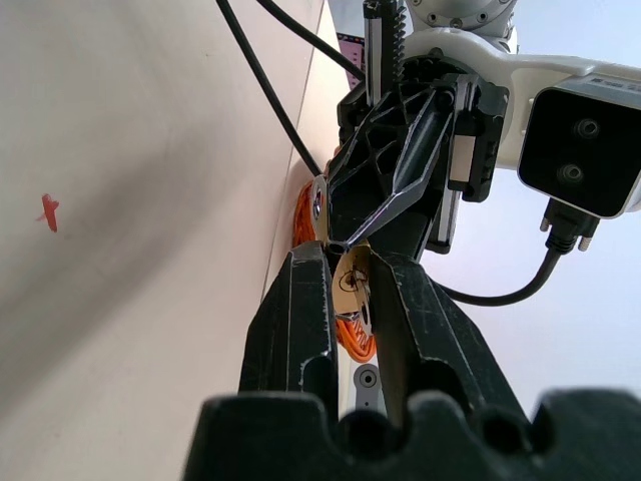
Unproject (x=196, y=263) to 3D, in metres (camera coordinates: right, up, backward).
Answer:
(-0.079, -0.015, -0.259)

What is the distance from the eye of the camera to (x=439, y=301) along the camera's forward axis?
0.242 ft

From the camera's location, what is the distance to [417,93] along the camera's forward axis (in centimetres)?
13.5

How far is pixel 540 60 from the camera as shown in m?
0.15

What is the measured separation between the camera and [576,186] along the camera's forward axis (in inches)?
5.71

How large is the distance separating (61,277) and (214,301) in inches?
4.81

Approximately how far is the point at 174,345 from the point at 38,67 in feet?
0.51

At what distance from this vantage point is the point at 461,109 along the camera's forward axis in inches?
5.64

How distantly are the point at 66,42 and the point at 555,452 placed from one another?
21.7 centimetres

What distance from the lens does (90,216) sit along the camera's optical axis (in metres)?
0.18

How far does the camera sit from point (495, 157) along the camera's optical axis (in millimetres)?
147

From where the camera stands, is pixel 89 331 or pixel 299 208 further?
pixel 299 208

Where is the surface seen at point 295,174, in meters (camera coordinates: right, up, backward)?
(-0.025, 0.076, -0.463)

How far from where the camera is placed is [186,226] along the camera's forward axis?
0.25 m

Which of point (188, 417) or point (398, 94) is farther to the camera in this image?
point (188, 417)

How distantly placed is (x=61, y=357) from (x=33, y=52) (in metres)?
0.12

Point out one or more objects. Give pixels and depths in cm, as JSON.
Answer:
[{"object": "key", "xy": [354, 287], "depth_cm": 10.1}]

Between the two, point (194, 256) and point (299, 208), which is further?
point (299, 208)
